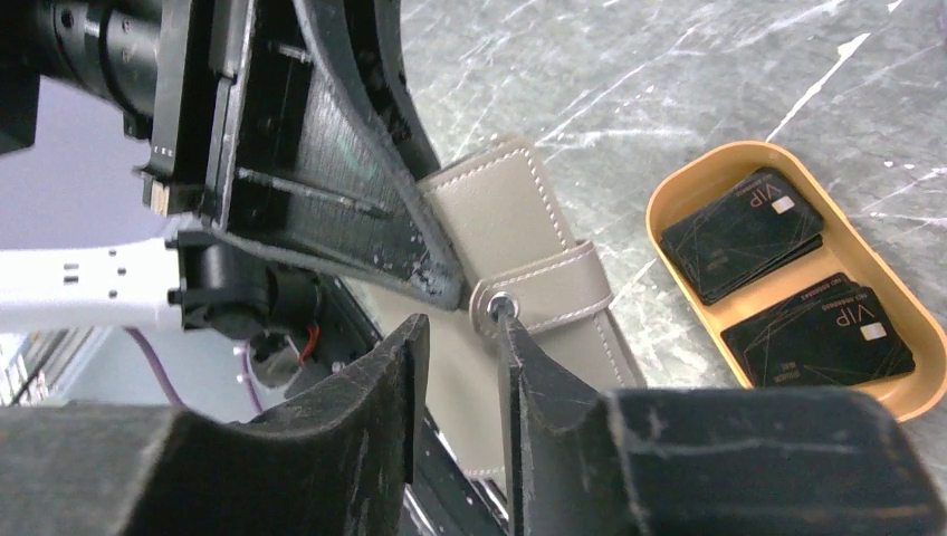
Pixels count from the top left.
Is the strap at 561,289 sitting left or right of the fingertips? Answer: right
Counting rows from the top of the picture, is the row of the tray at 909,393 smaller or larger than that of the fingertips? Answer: larger
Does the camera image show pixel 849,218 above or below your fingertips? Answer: above
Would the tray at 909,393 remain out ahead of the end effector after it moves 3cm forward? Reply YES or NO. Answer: YES
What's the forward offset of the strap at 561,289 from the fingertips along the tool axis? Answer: 1.0cm
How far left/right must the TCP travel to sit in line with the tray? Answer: right by 25.3cm
